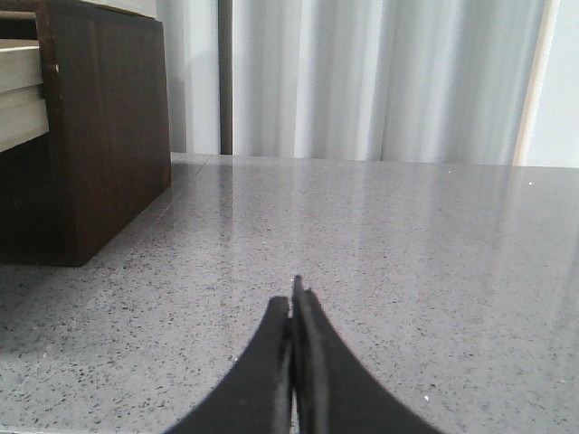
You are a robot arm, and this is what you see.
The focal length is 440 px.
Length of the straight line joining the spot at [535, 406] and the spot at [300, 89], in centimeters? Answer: approximately 59.7 cm
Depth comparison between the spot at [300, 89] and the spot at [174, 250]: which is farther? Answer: the spot at [300, 89]
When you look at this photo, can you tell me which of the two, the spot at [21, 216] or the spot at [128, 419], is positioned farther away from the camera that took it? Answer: the spot at [21, 216]
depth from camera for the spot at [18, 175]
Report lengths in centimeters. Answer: approximately 34.8 cm
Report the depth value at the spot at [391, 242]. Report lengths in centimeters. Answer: approximately 45.2 cm
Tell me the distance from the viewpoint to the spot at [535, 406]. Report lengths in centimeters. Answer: approximately 24.6 cm
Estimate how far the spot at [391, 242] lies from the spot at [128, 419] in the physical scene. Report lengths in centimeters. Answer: approximately 30.0 cm
